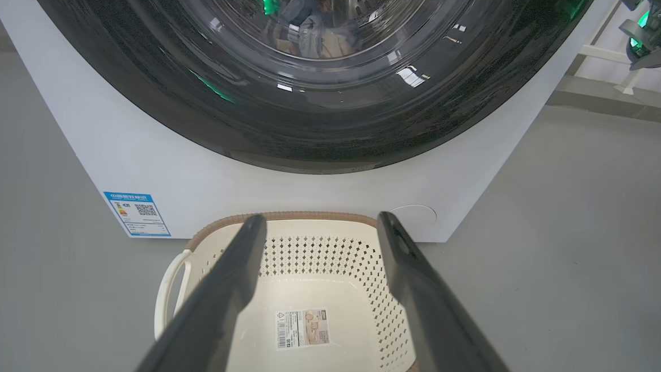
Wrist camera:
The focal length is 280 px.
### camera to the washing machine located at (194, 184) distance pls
Close to 37.9 cm.

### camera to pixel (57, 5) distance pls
Close to 19.1 cm.

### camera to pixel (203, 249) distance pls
Close to 35.7 cm.

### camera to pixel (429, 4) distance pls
Close to 25.9 cm.

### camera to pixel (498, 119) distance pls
Close to 34.0 cm.

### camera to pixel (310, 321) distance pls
Close to 42.1 cm.

